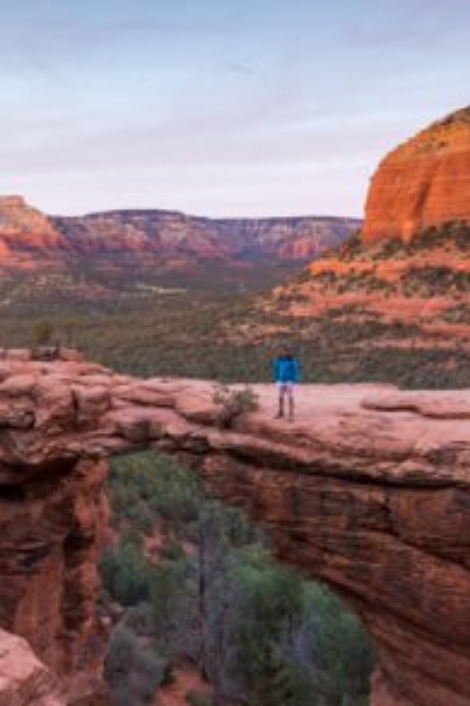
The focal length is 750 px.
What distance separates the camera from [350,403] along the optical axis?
37.4 ft

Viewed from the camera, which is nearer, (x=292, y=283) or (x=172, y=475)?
(x=172, y=475)

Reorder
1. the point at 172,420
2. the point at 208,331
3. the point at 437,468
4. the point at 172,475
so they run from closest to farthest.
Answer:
the point at 437,468 < the point at 172,420 < the point at 172,475 < the point at 208,331

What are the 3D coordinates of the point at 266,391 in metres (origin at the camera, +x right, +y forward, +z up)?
(0.57, 13.13, -0.69)

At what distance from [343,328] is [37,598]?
30.6m

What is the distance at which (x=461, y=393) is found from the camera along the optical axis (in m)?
10.9

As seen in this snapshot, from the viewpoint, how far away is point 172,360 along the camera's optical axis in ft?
131

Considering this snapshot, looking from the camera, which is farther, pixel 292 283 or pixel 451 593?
pixel 292 283

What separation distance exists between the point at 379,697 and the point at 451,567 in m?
2.77

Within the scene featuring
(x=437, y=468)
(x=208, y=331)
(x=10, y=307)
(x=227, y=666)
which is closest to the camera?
(x=437, y=468)

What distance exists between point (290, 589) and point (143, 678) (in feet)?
16.8

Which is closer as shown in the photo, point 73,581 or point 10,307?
point 73,581

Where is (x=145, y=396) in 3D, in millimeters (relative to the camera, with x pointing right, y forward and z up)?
(-1466, 12556, -729)

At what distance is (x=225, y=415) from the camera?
1134 cm

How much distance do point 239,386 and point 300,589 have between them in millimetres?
8656

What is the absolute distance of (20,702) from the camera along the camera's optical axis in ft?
18.1

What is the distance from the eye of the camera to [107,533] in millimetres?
15749

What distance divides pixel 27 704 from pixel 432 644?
5967mm

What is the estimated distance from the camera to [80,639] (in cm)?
1331

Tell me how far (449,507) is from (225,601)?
9907 mm

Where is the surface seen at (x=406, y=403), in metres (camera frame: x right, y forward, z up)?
(2.46, 10.55, -0.73)

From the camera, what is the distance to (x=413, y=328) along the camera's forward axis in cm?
3873

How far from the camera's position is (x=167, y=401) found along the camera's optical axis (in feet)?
40.5
